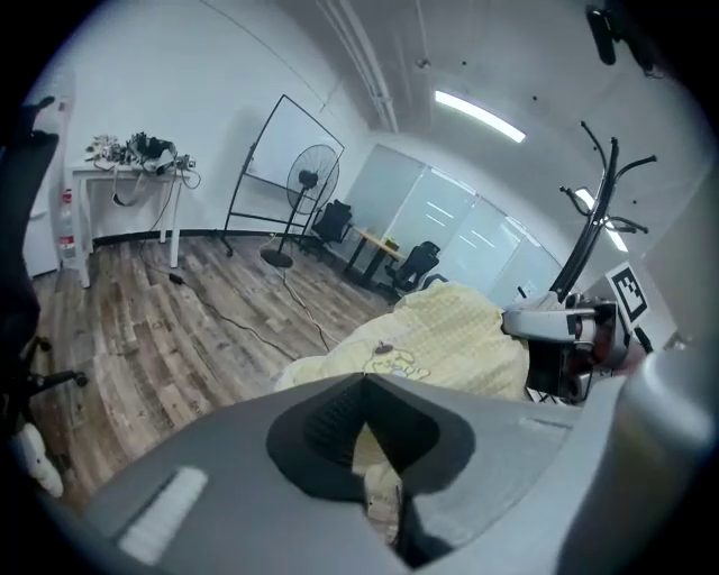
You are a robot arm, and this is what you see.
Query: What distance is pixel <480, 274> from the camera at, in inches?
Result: That's 101.2 in.
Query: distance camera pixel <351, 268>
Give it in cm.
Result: That's 310.1 cm.
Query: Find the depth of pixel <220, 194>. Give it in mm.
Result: About 1400 mm from the camera.
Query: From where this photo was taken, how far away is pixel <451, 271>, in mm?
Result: Pixel <451, 271> sits about 2736 mm away.
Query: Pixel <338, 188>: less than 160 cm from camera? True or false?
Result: false
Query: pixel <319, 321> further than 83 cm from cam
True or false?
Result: true
